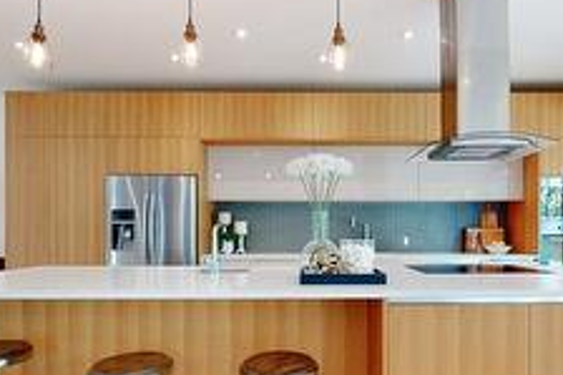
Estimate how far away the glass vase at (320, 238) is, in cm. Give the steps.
Opposite edges: (320, 201), (320, 271)
Real span ≈ 31.6 cm
Apparent span = 271 - 201 = 70 px
Focal length ≈ 510 px
Depth = focal length × real span / apparent span = 510 × 31.6 / 70 = 230.2 cm
